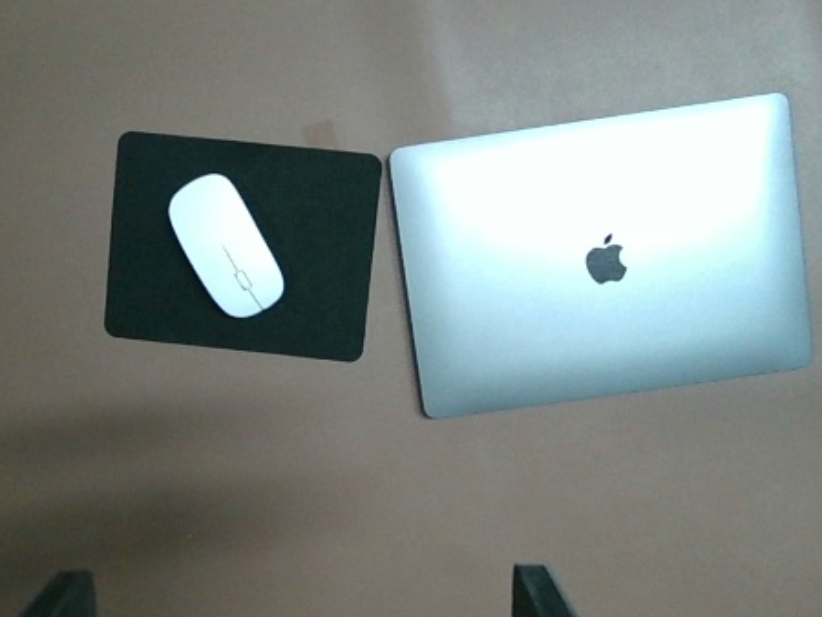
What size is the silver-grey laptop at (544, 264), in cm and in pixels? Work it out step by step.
Real span: about 30.2 cm
Edges: (405, 284), (798, 229)
Apparent span = sqrt((798 - 405)^2 + (284 - 229)^2) = 397 px
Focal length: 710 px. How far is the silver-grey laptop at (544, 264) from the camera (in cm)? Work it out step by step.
Distance = focal length * real span / apparent span = 710 * 30.2 / 397 = 54.0 cm
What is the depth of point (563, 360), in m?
0.548
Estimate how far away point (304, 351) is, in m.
0.560
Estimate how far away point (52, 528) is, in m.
0.578
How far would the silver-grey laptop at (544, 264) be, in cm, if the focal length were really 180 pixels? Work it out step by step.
Distance = focal length * real span / apparent span = 180 * 30.2 / 397 = 13.7 cm
